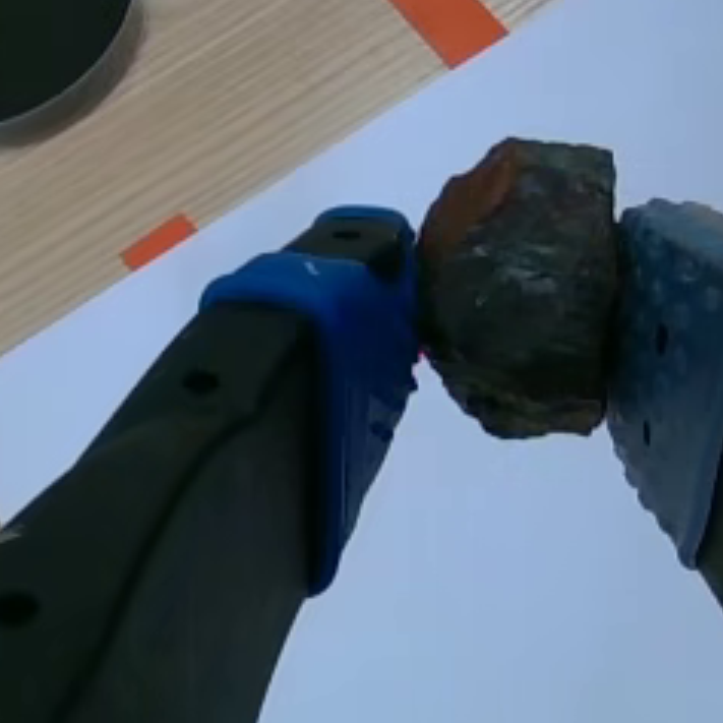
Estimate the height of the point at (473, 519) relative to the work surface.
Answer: 0 mm
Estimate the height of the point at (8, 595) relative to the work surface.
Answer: 188 mm
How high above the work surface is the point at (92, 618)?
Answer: 189 mm
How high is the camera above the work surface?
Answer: 265 mm
